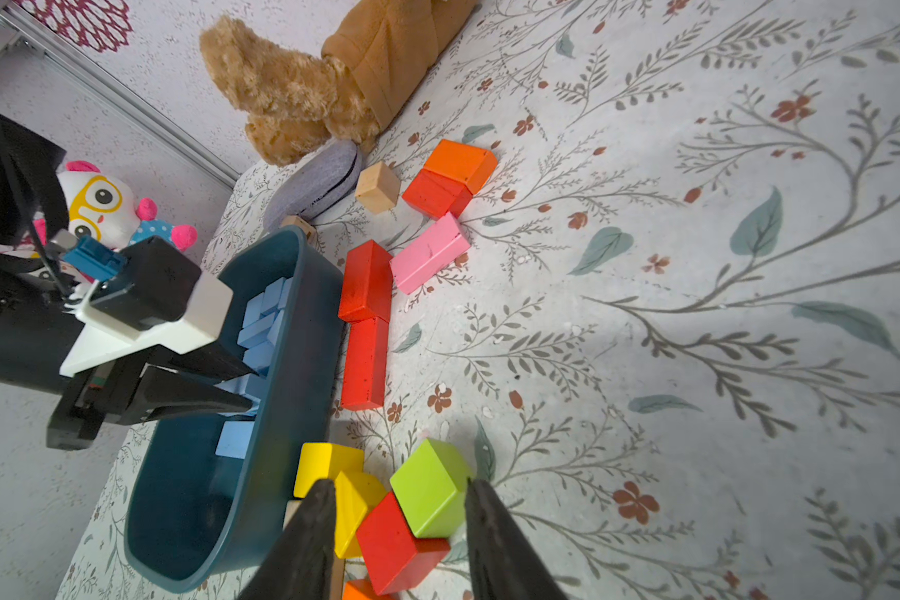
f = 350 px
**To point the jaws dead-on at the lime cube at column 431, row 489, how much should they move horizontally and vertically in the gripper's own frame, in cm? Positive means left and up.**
[-1.4, -6.0]

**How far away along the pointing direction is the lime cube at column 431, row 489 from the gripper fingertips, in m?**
0.048

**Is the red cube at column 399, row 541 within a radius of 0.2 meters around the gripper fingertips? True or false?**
true

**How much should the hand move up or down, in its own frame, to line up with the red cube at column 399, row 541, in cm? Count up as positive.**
-8.0

